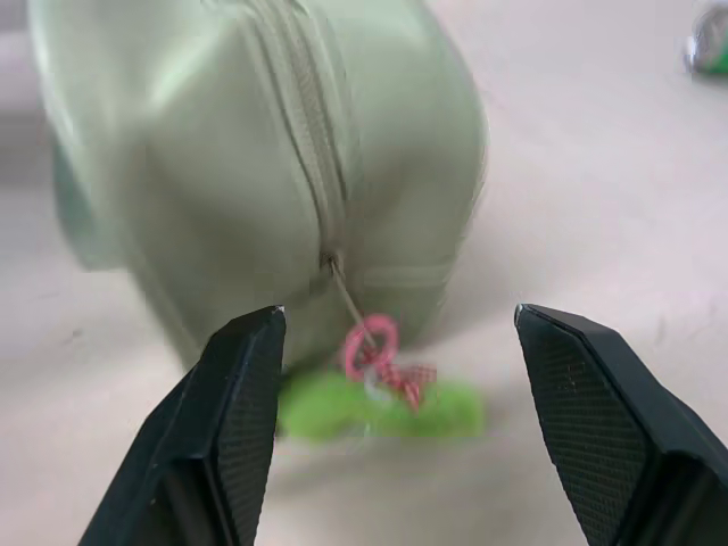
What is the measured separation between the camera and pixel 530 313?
0.099 metres

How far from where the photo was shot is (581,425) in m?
0.075

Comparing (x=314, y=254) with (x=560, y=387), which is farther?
(x=314, y=254)

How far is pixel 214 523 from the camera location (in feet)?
0.204

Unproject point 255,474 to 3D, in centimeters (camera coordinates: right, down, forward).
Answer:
(-1.7, 3.3, 7.3)

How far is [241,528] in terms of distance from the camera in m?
0.067

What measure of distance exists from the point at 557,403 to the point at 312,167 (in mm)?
73

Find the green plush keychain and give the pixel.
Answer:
(375,410)

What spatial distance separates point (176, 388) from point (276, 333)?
28 millimetres

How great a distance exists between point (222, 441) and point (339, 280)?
0.078 meters

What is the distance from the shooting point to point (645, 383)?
67mm

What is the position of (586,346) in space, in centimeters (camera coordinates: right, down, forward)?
(3.9, 1.2, 7.7)

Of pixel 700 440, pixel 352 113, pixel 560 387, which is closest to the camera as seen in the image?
pixel 700 440

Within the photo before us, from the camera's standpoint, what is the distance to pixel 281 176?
10.5 cm

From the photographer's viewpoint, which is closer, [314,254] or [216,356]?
[216,356]

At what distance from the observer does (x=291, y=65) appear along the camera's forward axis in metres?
0.100

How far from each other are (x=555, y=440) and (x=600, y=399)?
1.9 cm

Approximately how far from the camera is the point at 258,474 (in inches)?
2.97
